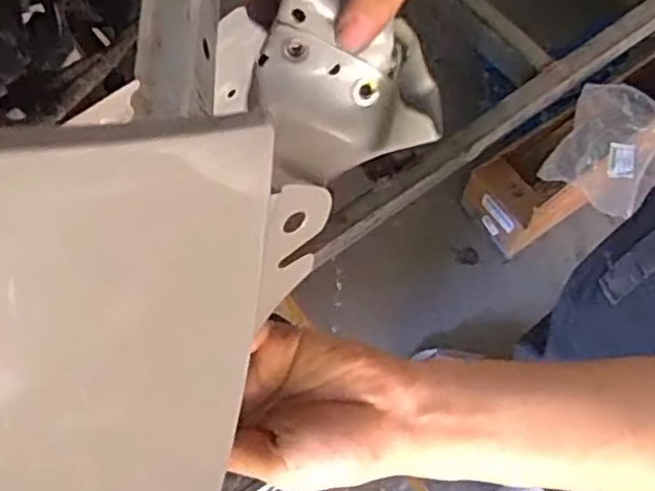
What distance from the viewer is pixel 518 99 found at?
3.808 feet

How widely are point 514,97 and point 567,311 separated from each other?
450mm

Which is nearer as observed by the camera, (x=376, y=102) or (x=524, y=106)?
(x=376, y=102)

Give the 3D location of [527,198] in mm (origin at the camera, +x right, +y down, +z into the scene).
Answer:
(362, -85, 1231)

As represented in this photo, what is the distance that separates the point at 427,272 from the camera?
4.346 feet

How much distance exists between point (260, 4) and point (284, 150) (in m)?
0.080

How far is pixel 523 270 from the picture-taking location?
1340 mm

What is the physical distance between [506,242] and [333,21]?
3.334 feet

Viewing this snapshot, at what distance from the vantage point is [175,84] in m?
0.328

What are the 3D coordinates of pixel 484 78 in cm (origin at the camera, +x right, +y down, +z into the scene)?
(32.0, -34.2, 138.0)

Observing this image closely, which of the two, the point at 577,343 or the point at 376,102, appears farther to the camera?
the point at 577,343

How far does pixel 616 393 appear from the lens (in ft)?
1.115

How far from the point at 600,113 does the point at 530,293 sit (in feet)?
1.188

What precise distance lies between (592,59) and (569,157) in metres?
0.198

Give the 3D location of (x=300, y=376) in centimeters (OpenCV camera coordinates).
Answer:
(-1.3, 6.6, 33.5)

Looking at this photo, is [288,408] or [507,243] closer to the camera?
[288,408]

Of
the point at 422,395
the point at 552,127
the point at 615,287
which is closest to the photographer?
the point at 422,395

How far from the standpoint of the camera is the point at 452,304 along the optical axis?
131.3cm

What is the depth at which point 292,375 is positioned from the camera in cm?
33.8

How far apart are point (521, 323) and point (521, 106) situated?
1.370 ft

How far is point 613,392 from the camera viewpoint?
0.341 m

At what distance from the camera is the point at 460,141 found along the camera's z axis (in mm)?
1150

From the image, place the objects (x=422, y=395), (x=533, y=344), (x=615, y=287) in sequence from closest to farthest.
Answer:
(x=422, y=395), (x=615, y=287), (x=533, y=344)
